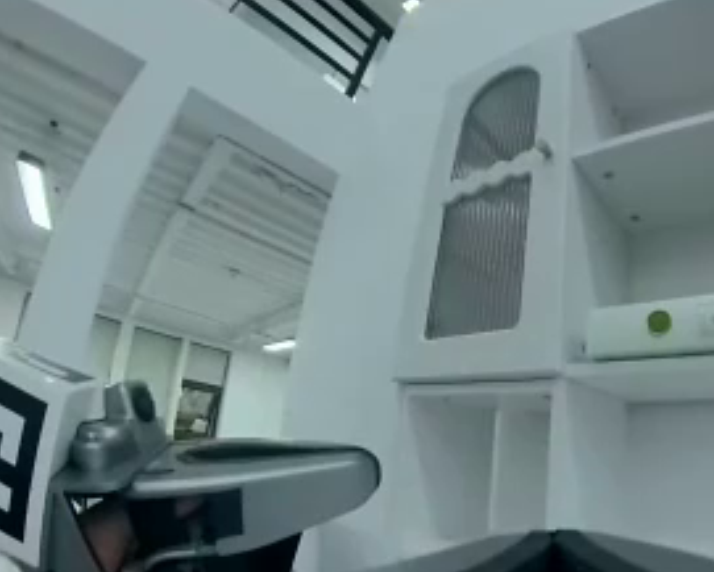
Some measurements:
In the comparison between pixel 559,320 and pixel 238,156, the closer to the camera is pixel 559,320.
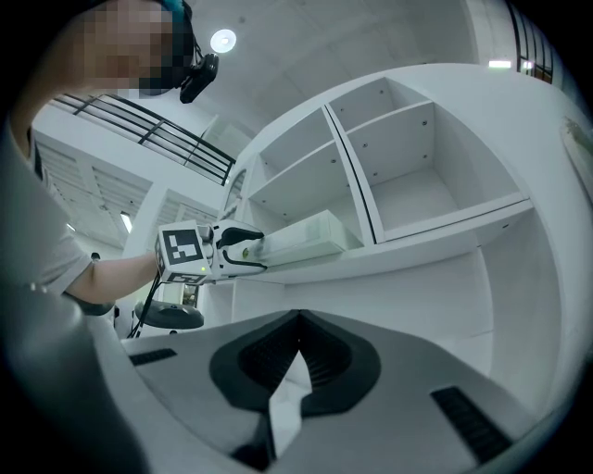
In the comparison between pixel 239,327 and pixel 385,245, the closer to the camera is pixel 239,327.
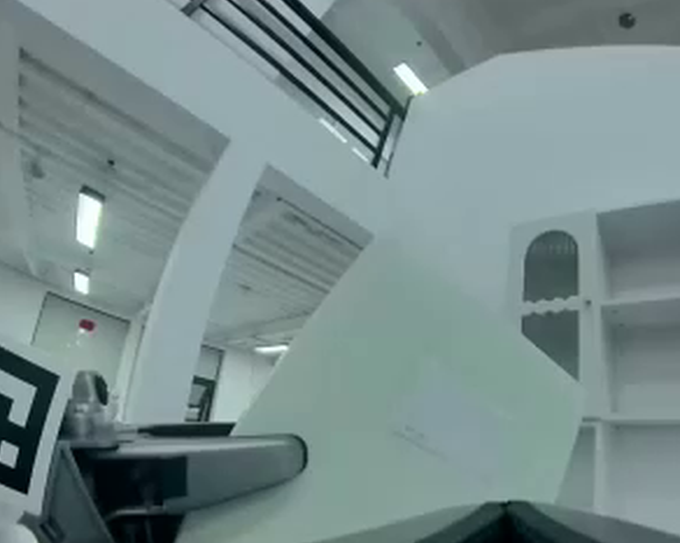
In the comparison between the box at pixel 418,397 and pixel 322,147, the closer to the camera is the box at pixel 418,397.
